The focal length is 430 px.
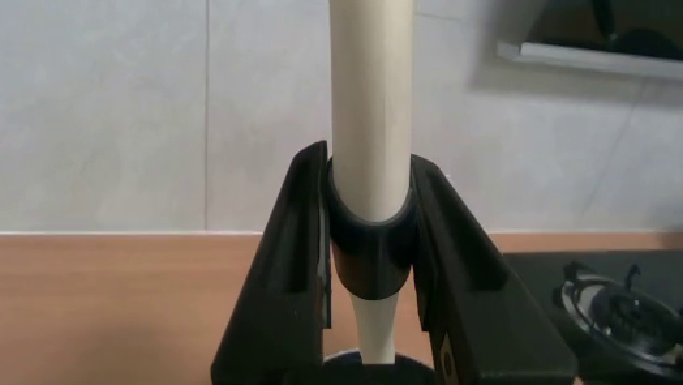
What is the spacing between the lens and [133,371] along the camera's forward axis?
48.4 centimetres

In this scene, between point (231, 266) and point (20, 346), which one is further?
point (231, 266)

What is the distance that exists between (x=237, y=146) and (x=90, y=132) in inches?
8.86

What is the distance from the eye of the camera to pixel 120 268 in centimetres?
61.8

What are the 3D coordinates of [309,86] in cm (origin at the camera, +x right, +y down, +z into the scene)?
(-5.2, -17.3, 69.0)

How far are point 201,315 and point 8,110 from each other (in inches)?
16.17

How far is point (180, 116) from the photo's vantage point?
66.6cm

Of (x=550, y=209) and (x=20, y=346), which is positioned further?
(x=550, y=209)

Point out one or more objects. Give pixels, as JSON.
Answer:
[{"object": "handle", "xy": [370, 76]}, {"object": "burner", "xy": [624, 324]}]

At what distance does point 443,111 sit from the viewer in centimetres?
74.6

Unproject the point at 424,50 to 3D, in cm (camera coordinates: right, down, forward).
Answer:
(13.2, -22.7, 67.3)

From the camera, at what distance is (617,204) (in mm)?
934

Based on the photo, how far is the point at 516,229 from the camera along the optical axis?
946mm

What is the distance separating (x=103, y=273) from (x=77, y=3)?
37.3 cm

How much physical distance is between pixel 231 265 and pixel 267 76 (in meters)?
0.305

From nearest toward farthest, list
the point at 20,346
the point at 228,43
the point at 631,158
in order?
1. the point at 20,346
2. the point at 228,43
3. the point at 631,158

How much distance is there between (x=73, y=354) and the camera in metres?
0.487

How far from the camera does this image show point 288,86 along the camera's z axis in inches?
26.87
